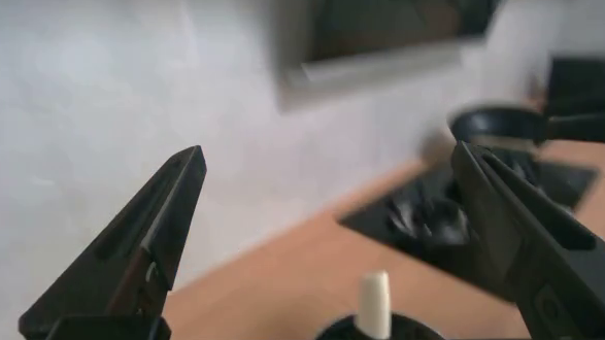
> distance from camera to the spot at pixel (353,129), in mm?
1033 millimetres
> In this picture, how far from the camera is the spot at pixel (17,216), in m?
0.520 metres
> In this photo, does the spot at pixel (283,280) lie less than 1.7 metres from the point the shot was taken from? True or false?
True
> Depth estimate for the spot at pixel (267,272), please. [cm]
73.6 centimetres
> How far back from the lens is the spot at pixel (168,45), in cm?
60.7 centimetres
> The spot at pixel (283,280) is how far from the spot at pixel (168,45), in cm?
51.2 centimetres
